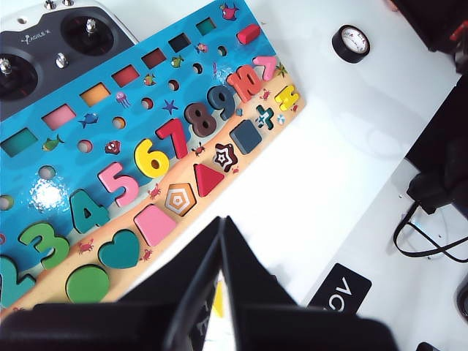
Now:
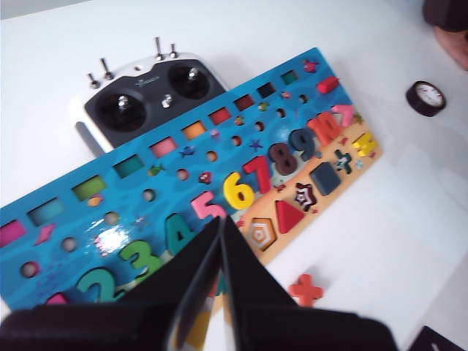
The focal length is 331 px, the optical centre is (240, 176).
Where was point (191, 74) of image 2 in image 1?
[88, 27]
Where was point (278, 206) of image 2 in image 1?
[196, 170]
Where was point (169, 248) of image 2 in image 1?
[76, 226]
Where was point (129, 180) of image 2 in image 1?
[21, 158]
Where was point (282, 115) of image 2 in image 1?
[199, 71]
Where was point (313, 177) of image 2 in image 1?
[233, 136]
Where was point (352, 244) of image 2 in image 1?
[272, 199]
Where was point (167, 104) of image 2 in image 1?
[61, 65]
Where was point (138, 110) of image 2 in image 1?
[28, 73]
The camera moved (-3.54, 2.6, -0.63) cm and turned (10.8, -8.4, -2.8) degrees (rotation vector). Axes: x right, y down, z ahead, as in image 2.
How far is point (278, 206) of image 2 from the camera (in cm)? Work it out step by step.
Same point in image 1: (196, 170)
Lens distortion: small
Corrected for the turn = (196, 170) rotated by (-10.8, 8.4, 2.8) degrees = (243, 232)
Disparity in x = 243 - 278 = -35 px
Pixels from centre = 243 - 240 = 3 px
Depth = (focal length * move right - pixels from centre * move ahead) / disparity = (331 * (-3.54) - 3 * (-0.63)) / (-35) = (-1171.74 - (-1.89)) / (-35) = -1169.85 / (-35) = 33.4 cm
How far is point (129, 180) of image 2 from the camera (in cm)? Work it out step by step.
Same point in image 1: (21, 158)
Lens distortion: small
Corrected for the turn = (21, 158) rotated by (-10.8, 8.4, 2.8) degrees = (84, 211)
Disparity in x = 84 - 129 = -45 px
Pixels from centre = 84 - 240 = -156 px
Depth = (focal length * move right - pixels from centre * move ahead) / disparity = (331 * (-3.54) - (-156) * (-0.63)) / (-45) = (-1171.74 - 98.28) / (-45) = -1270.02 / (-45) = 28.2 cm
